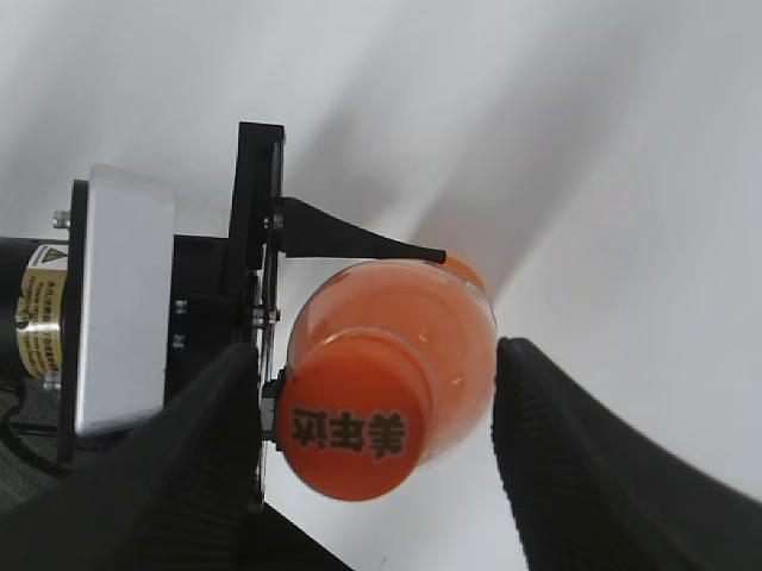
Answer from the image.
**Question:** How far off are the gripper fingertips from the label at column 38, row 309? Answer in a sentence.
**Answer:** The label at column 38, row 309 lies roughly 0.162m from the fingertips.

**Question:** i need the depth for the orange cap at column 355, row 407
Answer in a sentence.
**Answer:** In camera coordinates, the orange cap at column 355, row 407 has a depth of 0.111m.

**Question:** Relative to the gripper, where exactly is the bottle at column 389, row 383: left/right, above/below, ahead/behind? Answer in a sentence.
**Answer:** The move that takes the tool tip to the bottle at column 389, row 383, in its own frame, is 0.002m right, 0.007m up and 0.008m back.

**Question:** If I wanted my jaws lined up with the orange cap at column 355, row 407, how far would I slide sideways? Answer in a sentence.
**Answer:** The lateral shift required before the jaws line up with the orange cap at column 355, row 407 is 0.005m left.

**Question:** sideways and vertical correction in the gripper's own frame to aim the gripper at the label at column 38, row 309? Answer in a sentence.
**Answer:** The sideways and vertical offset from the gripper's axis to the label at column 38, row 309 is 0.125m left and 0.033m down.

